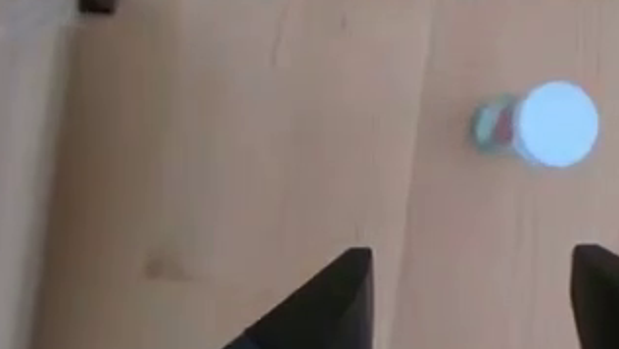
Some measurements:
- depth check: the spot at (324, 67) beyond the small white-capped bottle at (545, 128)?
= Yes
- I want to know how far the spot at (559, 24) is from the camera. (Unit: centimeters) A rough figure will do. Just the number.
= 25
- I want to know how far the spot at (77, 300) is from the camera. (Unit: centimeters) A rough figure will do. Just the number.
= 25
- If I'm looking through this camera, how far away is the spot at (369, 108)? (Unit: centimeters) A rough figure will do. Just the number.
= 25
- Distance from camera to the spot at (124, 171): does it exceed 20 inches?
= No
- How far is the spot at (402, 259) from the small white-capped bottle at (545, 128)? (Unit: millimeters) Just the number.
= 89
